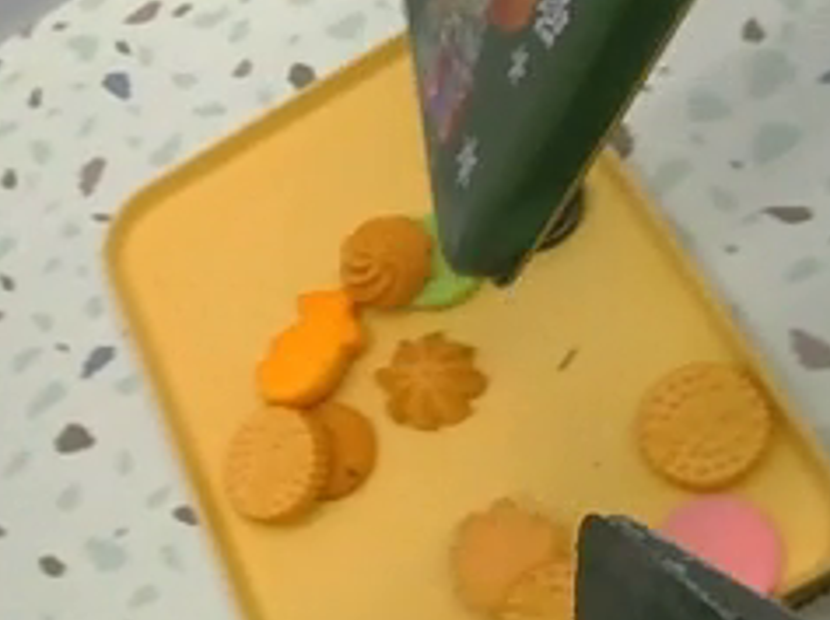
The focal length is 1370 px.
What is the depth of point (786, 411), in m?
0.488
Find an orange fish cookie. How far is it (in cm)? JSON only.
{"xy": [316, 348], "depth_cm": 56.8}
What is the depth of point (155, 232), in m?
0.647
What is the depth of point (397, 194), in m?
0.604
